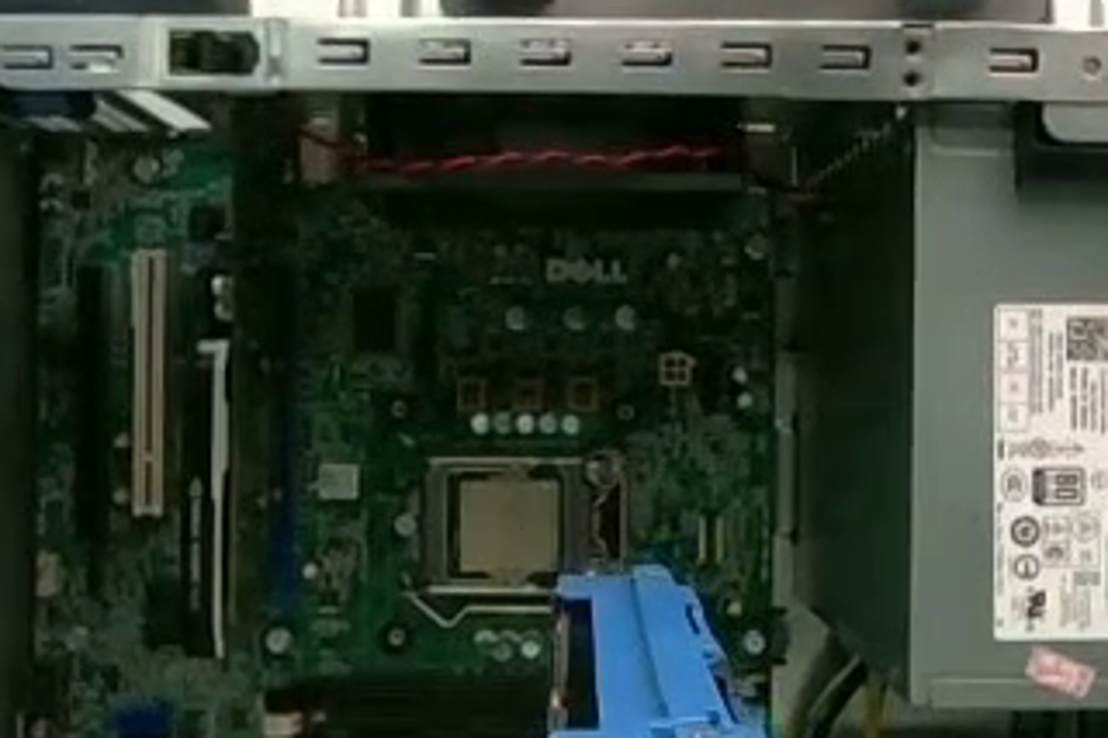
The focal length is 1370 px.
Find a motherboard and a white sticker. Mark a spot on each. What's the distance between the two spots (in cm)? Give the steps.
Motherboard: pixel (354, 403), depth ≈ 45.1 cm
White sticker: pixel (1078, 372), depth ≈ 31.6 cm
Difference across the image ≈ 18.9 cm
Depth difference = 45.1 - 31.6 = 13.5 cm
Total distance = √(difference across the image² + depth difference²) = √(18.9² + 13.5²) = 23.2 cm
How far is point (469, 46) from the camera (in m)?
0.30
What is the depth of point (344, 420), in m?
0.45
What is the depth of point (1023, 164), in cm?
31.3
